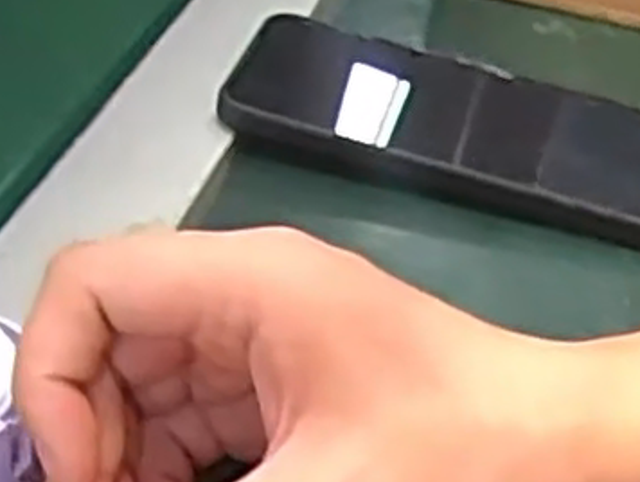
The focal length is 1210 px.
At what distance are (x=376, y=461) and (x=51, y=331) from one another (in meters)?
0.072

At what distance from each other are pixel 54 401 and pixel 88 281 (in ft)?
0.085

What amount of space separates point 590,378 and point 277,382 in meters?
0.072

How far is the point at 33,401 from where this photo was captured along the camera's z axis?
250 mm

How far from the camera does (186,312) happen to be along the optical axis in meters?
0.253

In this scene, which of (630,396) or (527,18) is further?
(527,18)

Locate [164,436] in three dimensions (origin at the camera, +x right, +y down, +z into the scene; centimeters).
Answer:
(-3.8, 4.8, 29.7)

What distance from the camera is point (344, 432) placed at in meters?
0.252

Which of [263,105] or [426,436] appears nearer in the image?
[426,436]

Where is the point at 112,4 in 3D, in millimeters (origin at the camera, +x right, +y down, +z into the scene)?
(-289, -329, 1653)

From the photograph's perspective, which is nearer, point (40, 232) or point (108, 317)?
point (108, 317)

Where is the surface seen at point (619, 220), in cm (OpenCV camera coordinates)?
(9.9, -0.7, 40.7)

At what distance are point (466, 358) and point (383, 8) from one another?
0.945 feet

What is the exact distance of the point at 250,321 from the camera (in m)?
0.252

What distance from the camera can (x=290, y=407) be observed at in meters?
0.257

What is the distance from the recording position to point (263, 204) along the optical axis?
16.22 inches

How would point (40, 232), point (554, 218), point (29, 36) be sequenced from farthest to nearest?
point (29, 36), point (554, 218), point (40, 232)

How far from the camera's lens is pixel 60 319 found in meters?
0.250

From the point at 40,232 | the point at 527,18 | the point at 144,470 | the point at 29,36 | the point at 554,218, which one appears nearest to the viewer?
the point at 144,470

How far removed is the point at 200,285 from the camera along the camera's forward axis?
0.251 m

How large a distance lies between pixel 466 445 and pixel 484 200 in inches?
6.71

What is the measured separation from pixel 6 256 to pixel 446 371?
15.5 cm

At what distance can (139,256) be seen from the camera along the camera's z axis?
0.830 ft
